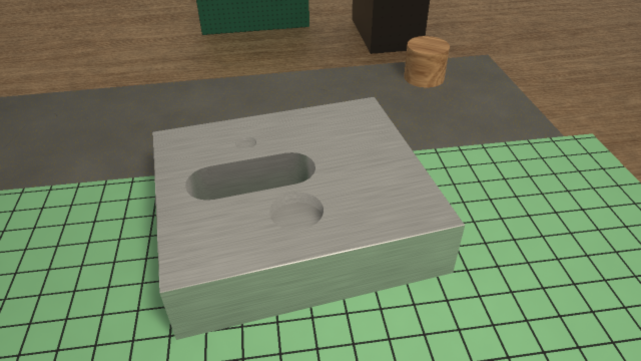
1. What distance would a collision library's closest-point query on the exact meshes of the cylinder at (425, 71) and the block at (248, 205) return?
12.5cm.
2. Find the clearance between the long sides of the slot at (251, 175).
4.0cm.
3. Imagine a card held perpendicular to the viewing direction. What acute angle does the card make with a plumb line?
40 degrees.
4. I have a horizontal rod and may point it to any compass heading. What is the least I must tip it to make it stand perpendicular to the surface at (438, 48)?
88 degrees.
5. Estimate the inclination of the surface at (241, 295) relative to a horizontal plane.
90 degrees.
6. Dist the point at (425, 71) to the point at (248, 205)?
30.6cm.
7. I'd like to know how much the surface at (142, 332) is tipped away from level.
0 degrees.
